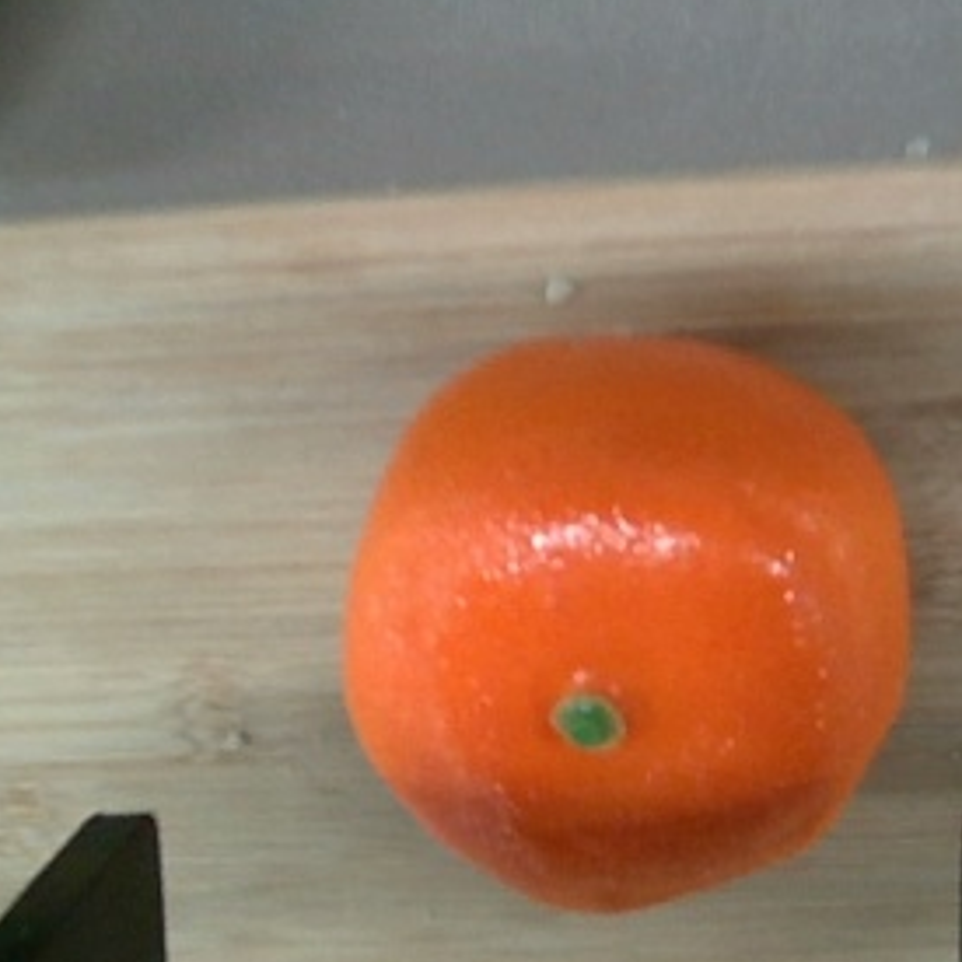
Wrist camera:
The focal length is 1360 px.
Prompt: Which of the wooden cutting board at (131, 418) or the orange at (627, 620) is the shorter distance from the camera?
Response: The orange.

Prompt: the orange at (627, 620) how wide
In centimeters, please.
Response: ~7.0 cm.

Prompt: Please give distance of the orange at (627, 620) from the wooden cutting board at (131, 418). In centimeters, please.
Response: ~10.0 cm.

